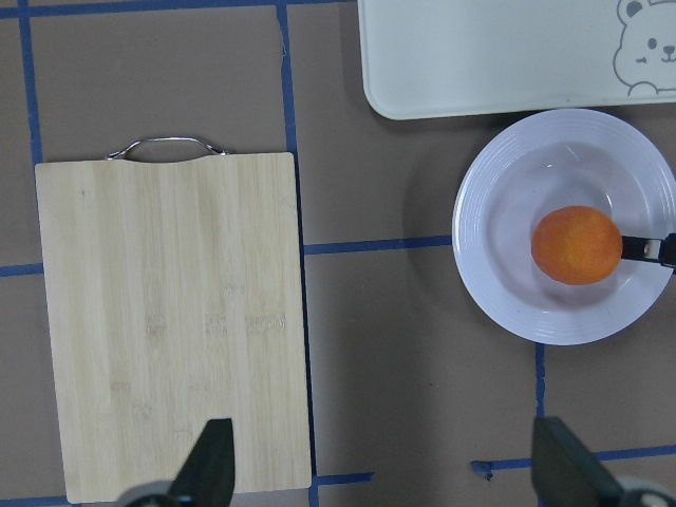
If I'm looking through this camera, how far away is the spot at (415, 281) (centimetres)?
About 49.4 centimetres from the camera.
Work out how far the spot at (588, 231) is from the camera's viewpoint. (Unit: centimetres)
Depth: 42.3 centimetres.
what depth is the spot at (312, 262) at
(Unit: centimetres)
It's 48.7 centimetres away.
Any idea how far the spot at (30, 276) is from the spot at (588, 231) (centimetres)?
Looks like 52.2 centimetres.
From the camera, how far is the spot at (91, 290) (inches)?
Close to 18.4 inches.
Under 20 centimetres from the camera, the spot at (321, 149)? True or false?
false
